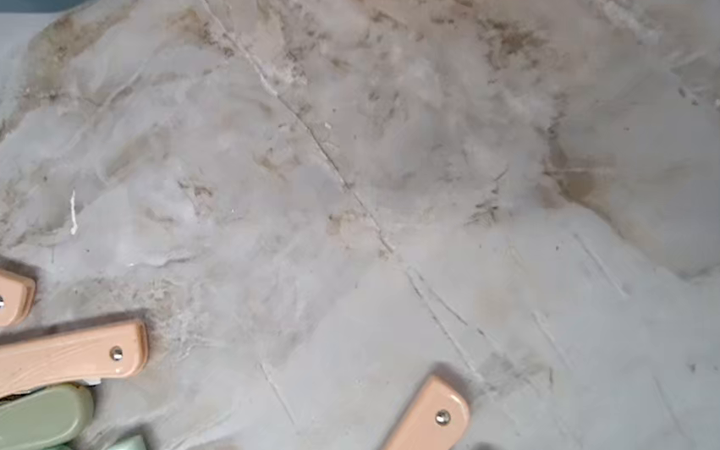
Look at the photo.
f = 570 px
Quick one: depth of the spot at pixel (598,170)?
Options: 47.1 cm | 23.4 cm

23.4 cm

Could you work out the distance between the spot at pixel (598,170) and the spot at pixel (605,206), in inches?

0.5 in.

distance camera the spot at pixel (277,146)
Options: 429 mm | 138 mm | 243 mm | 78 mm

243 mm

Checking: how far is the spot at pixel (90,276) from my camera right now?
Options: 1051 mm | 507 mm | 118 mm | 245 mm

245 mm

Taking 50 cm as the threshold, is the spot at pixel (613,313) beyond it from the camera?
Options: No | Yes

No

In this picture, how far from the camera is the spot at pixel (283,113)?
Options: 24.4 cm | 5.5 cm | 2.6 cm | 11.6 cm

24.4 cm

